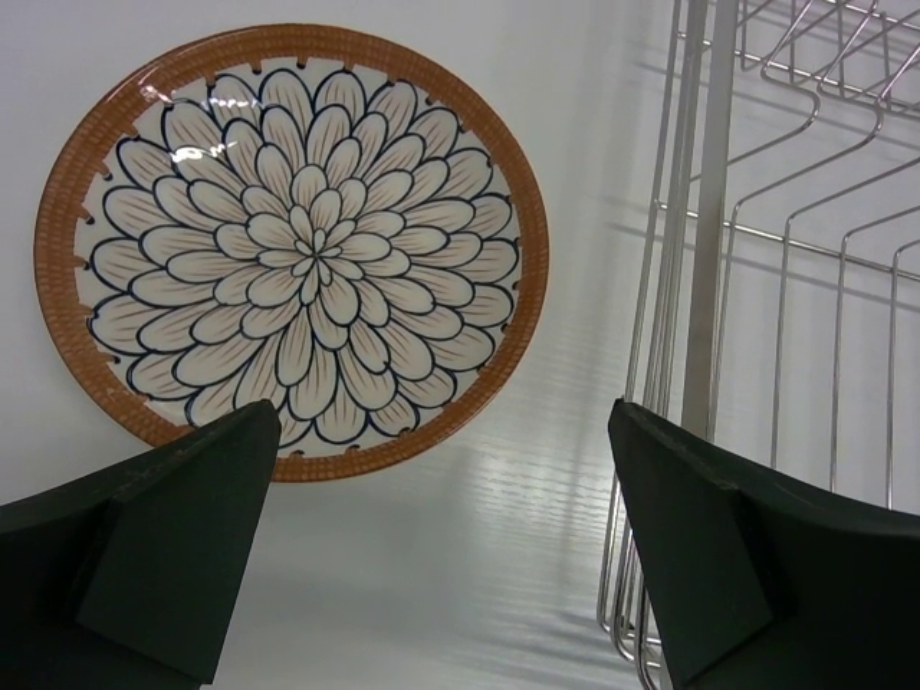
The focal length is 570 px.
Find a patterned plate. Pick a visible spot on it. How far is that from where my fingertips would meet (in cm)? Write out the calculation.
Where the fingertips would meet: at (439, 415), depth ~ 14.9 cm
Patterned plate: at (292, 216), depth ~ 26.1 cm
Ahead = object depth - fingertip depth = 26.1 - 14.9 = 11.2 cm
Right of the fingertips ~ -7.4 cm
Down from the fingertips ~ -7.9 cm
Total distance = sqrt(ahead**2 + right**2 + down**2) = sqrt(11.2**2 + (-7.4)**2 + (-7.9)**2) = 15.6 cm
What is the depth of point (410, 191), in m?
0.273
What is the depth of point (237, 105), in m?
0.260
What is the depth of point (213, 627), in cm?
11.1
